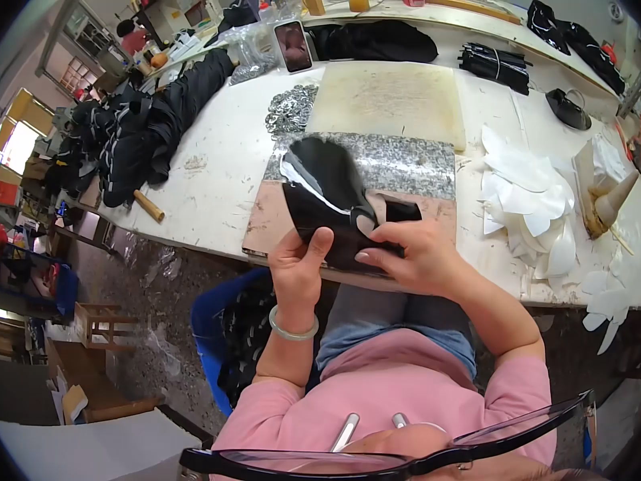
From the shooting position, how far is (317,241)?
0.837 ft

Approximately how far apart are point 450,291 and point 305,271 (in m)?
0.155

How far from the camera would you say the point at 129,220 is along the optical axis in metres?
0.643

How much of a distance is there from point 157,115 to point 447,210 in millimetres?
822

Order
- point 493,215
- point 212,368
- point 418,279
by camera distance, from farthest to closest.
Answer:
point 212,368, point 493,215, point 418,279

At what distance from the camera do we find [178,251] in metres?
1.432

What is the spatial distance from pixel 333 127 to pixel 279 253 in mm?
342

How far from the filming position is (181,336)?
1.291 meters

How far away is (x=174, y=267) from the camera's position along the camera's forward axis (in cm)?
141.2

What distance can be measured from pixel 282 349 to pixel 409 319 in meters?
0.299

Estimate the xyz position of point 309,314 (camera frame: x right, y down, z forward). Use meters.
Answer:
(-0.015, 0.093, 0.304)

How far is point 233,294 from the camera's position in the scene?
101.3 cm

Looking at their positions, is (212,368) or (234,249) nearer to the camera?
(234,249)

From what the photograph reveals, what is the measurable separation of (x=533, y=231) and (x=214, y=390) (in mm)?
1205

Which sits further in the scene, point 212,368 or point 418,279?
point 212,368

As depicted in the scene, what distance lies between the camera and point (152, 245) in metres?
1.585

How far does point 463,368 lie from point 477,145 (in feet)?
1.476

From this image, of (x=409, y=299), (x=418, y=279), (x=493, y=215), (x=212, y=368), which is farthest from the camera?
(x=212, y=368)

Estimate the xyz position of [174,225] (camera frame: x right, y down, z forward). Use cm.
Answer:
(-38.1, -3.8, 56.5)

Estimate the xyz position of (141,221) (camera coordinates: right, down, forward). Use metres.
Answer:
(-0.550, -0.059, 0.613)

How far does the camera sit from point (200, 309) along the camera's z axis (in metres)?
1.012

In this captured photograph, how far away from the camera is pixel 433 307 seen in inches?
19.59
